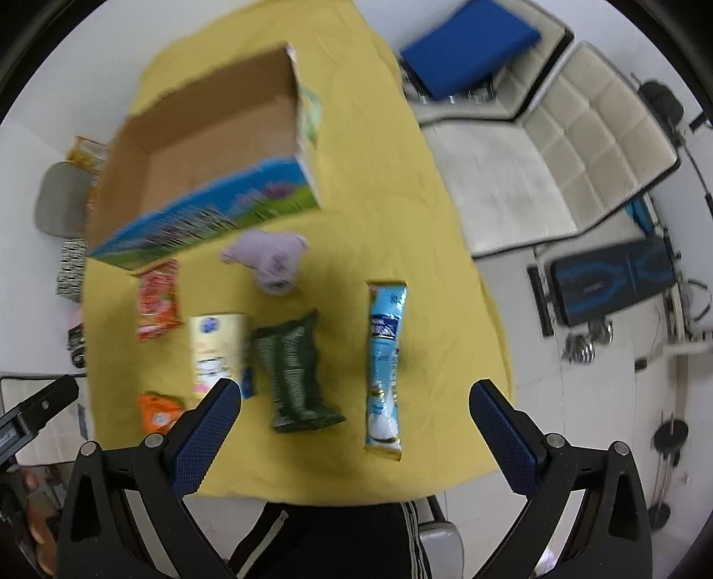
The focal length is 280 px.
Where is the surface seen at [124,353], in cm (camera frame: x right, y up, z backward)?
(-35.2, -7.9, -30.1)

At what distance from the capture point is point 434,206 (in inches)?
11.54

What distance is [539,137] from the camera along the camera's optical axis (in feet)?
1.877

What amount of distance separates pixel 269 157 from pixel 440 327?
307 millimetres

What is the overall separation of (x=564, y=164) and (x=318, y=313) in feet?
2.515

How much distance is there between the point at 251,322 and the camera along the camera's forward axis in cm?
28.7

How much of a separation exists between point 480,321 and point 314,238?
0.200m

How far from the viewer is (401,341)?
0.264 meters

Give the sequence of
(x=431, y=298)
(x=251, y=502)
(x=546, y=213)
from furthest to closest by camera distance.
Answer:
(x=251, y=502), (x=546, y=213), (x=431, y=298)

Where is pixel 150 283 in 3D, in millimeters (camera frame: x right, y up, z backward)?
(-280, 24, -300)

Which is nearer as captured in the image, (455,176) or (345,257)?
(345,257)

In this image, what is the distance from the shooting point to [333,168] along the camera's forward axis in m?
0.314

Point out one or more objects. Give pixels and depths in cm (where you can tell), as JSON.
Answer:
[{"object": "blue cushion", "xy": [468, 45]}, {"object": "dark green pouch", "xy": [293, 370], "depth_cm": 24.3}, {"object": "open cardboard box", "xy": [214, 125], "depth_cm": 35.6}, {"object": "yellow-covered table", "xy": [400, 223], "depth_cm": 29.1}, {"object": "long light-blue sachet", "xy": [386, 360], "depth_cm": 25.4}, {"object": "orange packet", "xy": [157, 412], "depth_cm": 25.0}]

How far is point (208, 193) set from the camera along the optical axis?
235 millimetres

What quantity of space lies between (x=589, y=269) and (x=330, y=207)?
1.117m

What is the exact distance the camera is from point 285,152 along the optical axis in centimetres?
32.6

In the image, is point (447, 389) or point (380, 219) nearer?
point (447, 389)

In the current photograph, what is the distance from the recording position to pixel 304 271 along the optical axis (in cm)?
29.1
